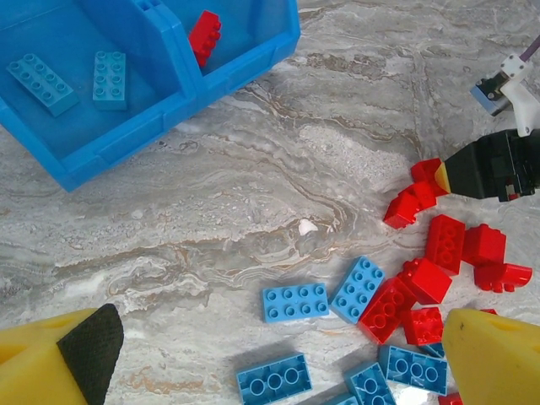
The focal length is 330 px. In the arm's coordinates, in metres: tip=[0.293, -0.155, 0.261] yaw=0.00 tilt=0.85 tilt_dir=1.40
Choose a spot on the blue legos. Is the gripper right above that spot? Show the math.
Blue legos: at (295, 302)
Where the gripper would land: (230, 334)
Error right in the picture ~ 0.060 m
Error up in the picture ~ 0.029 m
Picture right, in the arm's axes = (cos(yaw), sin(yaw)) = (cos(0.00), sin(0.00)) = (1.000, 0.000)
Picture up, in the arm's axes = (-sin(yaw), cos(yaw)) = (0.000, 1.000)
Move = error right * picture right + error up * picture up = 0.060 * (1.000, 0.000) + 0.029 * (0.000, 1.000) = (0.060, 0.029) m
Goal = tip + move = (0.293, -0.155) + (0.060, 0.029) = (0.353, -0.126) m
Length of the move = sqrt(0.060**2 + 0.029**2) = 0.067 m
Lined up (within 0.02 m)? 0.067 >= 0.02, so no
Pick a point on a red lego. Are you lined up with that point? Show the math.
Red lego: at (204, 35)
Where the gripper would land: (230, 334)
Error right in the picture ~ -0.051 m
Error up in the picture ~ 0.324 m
Picture right, in the arm's axes = (cos(yaw), sin(yaw)) = (cos(0.00), sin(0.00)) = (1.000, 0.000)
Picture up, in the arm's axes = (-sin(yaw), cos(yaw)) = (0.000, 1.000)
Move = error right * picture right + error up * picture up = -0.051 * (1.000, 0.000) + 0.324 * (0.000, 1.000) = (-0.051, 0.324) m
Goal = tip + move = (0.293, -0.155) + (-0.051, 0.324) = (0.242, 0.169) m
Length of the move = sqrt((-0.051)**2 + 0.324**2) = 0.328 m
Lined up (within 0.02 m)? 0.328 >= 0.02, so no
